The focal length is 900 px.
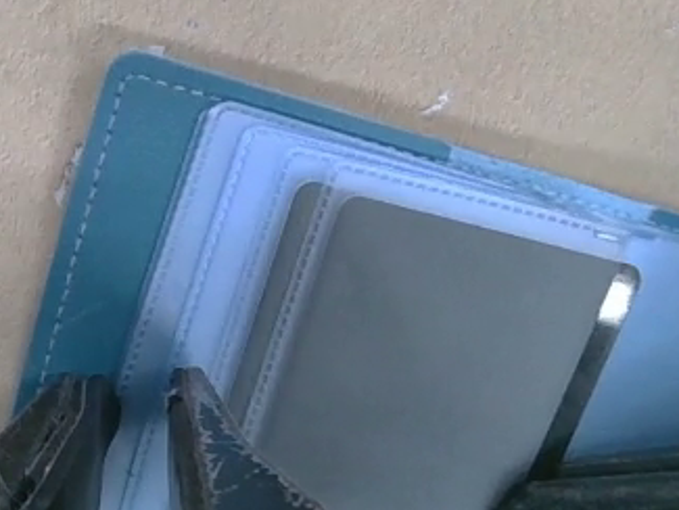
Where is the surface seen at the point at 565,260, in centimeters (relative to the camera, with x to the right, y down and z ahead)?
(4.0, 0.1, 17.5)

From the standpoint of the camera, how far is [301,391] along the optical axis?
156 mm

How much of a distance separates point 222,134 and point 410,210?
0.116 feet

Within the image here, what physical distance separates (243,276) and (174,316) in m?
0.013

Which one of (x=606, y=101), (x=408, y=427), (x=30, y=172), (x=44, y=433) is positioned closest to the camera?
(x=44, y=433)

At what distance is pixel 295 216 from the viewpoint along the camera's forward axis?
151 mm

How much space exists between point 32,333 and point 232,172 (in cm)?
4.3

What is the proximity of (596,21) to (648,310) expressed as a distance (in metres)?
0.057

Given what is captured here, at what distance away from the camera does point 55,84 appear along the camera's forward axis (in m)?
0.136

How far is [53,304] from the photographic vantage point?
0.142 m

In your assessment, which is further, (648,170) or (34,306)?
(648,170)

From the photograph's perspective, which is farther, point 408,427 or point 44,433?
point 408,427

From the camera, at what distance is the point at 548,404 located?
0.588 feet

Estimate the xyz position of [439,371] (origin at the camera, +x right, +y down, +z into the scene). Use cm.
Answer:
(1.7, 2.1, 16.6)

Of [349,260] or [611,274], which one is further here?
[611,274]

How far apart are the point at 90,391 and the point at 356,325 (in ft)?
0.155

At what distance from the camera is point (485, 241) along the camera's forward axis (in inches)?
6.52

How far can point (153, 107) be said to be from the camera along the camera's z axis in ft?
0.463

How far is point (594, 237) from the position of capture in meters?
0.179

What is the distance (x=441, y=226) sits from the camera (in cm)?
16.1

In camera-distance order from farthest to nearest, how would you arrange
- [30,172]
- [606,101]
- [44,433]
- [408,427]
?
1. [606,101]
2. [408,427]
3. [30,172]
4. [44,433]

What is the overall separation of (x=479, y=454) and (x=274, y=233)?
0.059m

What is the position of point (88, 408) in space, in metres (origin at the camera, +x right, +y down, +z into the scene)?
(-0.036, 0.022, 0.127)
